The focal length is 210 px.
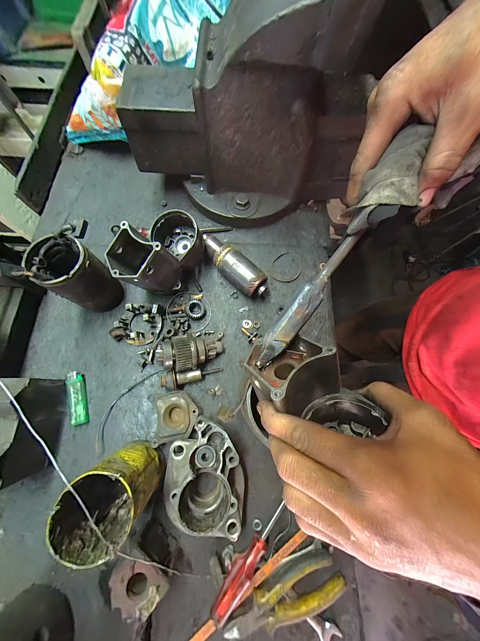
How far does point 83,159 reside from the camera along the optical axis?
469 mm

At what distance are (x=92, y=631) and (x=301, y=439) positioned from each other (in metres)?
0.395

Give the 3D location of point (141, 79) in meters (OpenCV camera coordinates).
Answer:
(-0.149, -0.362, 0.312)

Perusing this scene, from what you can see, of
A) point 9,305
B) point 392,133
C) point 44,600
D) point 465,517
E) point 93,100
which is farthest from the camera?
point 93,100

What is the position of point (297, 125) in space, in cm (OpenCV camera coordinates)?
(7.8, -26.6, 28.2)

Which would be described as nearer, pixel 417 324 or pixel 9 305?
pixel 9 305

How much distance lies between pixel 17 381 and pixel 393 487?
1.265ft

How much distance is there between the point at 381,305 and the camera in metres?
0.625

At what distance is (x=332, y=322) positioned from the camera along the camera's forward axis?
1.236 ft

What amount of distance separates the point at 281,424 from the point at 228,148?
1.284 ft

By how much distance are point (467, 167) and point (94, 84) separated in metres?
0.579

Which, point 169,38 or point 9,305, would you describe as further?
point 169,38

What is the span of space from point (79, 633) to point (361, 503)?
410 mm

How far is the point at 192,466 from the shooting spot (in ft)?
0.852

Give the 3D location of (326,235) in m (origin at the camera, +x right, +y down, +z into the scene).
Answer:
(0.177, -0.173, 0.424)

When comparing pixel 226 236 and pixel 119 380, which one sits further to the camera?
pixel 226 236

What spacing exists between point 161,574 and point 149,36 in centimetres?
85.3

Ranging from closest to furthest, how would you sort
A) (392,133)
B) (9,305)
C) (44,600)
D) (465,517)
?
(465,517) < (392,133) < (44,600) < (9,305)

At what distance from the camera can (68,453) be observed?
297 millimetres

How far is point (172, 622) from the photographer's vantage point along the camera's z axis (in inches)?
10.47

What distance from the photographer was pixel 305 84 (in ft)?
0.781

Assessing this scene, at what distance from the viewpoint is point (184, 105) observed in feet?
0.994

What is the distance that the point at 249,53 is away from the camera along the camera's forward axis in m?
0.220
